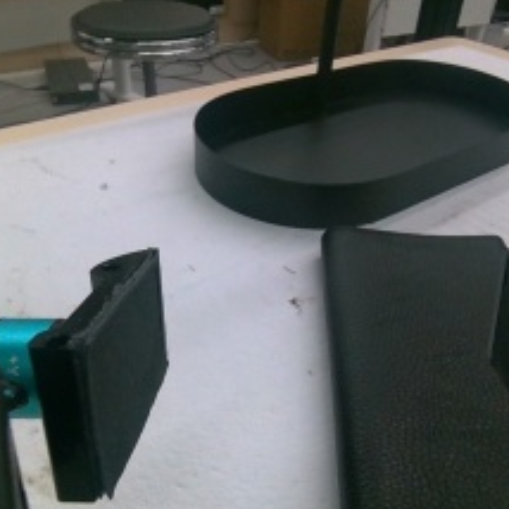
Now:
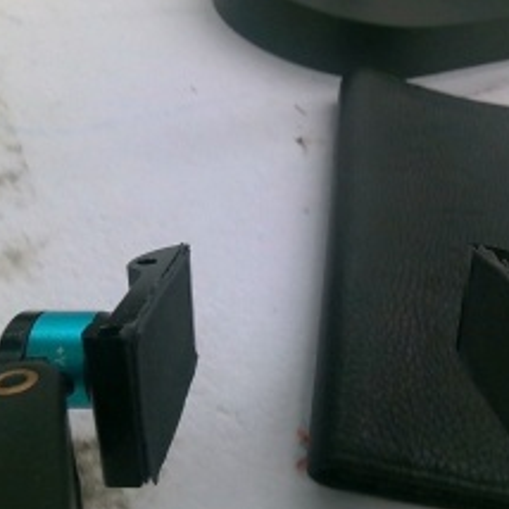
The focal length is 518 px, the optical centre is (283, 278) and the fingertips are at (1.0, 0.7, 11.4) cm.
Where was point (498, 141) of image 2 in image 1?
[471, 270]
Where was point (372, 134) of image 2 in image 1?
[357, 288]
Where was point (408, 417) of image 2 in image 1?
out of view
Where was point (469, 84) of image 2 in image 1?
[436, 213]
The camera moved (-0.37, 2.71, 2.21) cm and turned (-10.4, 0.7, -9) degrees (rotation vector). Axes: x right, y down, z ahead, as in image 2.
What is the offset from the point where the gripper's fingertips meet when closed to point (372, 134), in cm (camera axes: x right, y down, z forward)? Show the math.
In image 1: (357, 288)
Lens distortion: small
Without the rotation = (357, 288) rotated by (10.4, -0.7, 9) degrees = (356, 205)
Disparity in y = 205 − 134 = 71 px
Pixels from centre = 205 − 278 = -73 px
Depth = (focal length × move down − pixels from centre × move ahead) ÷ disparity = (518 × 2.71 − (-73) × 2.21) ÷ 71 = (1403.78 − (-161.33)) ÷ 71 = 1565.11 ÷ 71 = 22.0 cm
Right of the camera = (x − centre x) × depth ÷ focal length = (372 − 283) × 22.0 ÷ 518 = 3.8 cm
Down from the camera = (y − centre y) × depth ÷ focal length = (134 − 278) × 22.0 ÷ 518 = -6.1 cm
Offset = (right, down, depth) − fingertips = (3.8, -6.1, 22.0) − (1.0, 0.7, 11.4) = (2.8, -6.8, 10.6) cm
Between the fingers? no
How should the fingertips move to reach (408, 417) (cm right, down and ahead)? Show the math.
In image 1: out of view, so can't triangulate
Depth by eye ≈ 13.7 cm
Right of the camera = (x − centre x) × depth ÷ focal length = (408 − 283) × 13.7 ÷ 518 = 3.3 cm
Down from the camera = (y − centre y) × depth ÷ focal length = (417 − 278) × 13.7 ÷ 518 = 3.7 cm
Offset = (right, down, depth) − fingertips = (3.3, 3.7, 13.7) − (1.0, 0.7, 11.4) = (2.3, 3.0, 2.3) cm
Between the fingers? no
